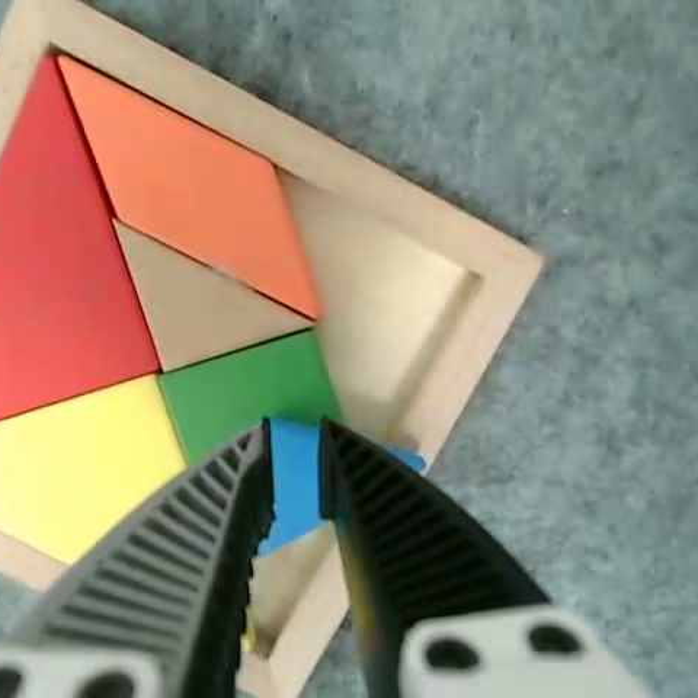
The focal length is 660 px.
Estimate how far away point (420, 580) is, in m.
0.09
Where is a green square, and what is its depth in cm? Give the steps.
Pixel: (258, 390)
Endpoints: (172, 419), (325, 371)
Apparent size = √((325 − 172)² + (419 − 371)²) = 160 px
Physical size ≈ 3.5 cm
Depth = focal length × physical size ÷ apparent size = 660 × 3.5 ÷ 160 = 14.4 cm
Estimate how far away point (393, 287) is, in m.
0.14
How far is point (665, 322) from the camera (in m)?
0.14
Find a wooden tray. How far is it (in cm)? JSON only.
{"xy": [511, 275], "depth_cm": 13.6}
